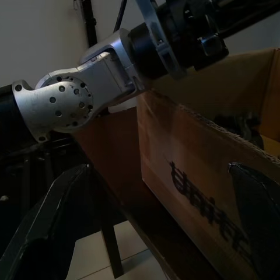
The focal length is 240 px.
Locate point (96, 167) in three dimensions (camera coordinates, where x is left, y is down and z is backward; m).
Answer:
(0.084, 0.053, -0.459)

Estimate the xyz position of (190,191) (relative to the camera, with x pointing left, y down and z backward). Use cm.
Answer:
(-5.2, 5.3, -24.6)

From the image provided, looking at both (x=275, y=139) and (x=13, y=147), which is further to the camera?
(x=275, y=139)

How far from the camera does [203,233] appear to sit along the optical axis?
0.255m

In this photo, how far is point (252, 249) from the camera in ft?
0.283

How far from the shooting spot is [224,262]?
23.4 centimetres

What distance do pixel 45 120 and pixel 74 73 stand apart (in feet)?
0.160

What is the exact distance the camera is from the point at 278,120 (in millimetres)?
457

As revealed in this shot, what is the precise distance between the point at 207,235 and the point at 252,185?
0.183 metres

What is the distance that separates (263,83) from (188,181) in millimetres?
314

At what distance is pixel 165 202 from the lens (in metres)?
0.329

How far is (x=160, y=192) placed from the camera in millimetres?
334

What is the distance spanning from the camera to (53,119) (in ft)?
0.679

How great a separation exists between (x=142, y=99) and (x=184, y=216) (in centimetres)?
14.8

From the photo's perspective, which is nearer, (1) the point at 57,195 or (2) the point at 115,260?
(1) the point at 57,195

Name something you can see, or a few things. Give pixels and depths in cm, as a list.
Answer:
- printed wall [204,186]: 21.8 cm

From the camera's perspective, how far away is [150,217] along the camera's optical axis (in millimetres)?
334

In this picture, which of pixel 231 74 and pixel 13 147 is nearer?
pixel 13 147
